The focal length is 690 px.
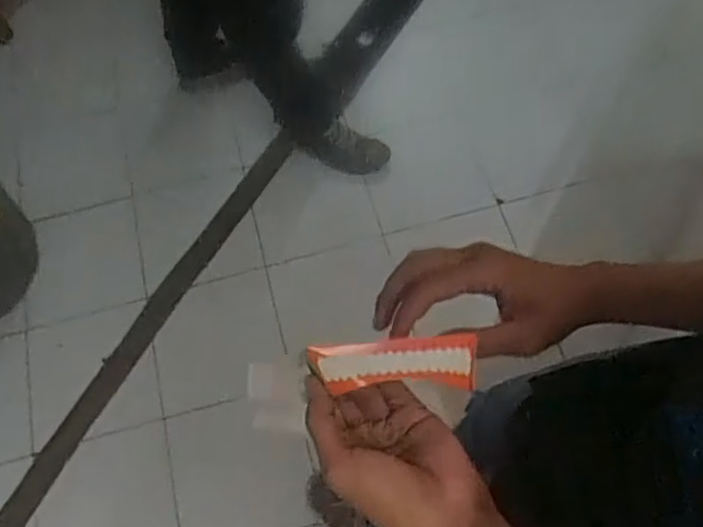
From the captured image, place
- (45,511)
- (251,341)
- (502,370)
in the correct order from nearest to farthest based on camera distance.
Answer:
(502,370)
(45,511)
(251,341)

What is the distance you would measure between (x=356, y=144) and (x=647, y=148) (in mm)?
733

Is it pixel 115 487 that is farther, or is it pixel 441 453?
pixel 115 487

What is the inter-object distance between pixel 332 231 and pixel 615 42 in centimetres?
79.8

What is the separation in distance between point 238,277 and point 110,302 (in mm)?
370

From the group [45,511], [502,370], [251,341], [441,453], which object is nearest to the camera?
[441,453]

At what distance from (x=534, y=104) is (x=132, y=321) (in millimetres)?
1121

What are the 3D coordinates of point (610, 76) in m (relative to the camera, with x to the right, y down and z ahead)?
(0.612, -0.445, 1.636)

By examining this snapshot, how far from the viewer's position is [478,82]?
1687 millimetres

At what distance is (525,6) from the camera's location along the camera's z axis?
1.48 m

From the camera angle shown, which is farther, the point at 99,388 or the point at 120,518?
the point at 99,388

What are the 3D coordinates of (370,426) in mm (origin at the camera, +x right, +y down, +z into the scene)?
(12, 107, 461)

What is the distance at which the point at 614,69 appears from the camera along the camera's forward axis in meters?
1.63

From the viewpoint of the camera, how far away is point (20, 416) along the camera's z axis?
1608 mm

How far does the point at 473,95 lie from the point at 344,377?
1.36 m

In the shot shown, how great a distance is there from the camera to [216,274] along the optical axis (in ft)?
5.38

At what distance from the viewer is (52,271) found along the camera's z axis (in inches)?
67.83

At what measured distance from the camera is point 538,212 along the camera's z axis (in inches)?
68.70

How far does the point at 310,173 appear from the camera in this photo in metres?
1.73

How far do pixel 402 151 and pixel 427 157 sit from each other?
6.7 centimetres

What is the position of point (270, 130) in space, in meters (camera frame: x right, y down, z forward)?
(-0.252, -0.413, 2.105)

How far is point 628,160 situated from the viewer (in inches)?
68.92

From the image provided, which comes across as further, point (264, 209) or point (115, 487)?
point (264, 209)
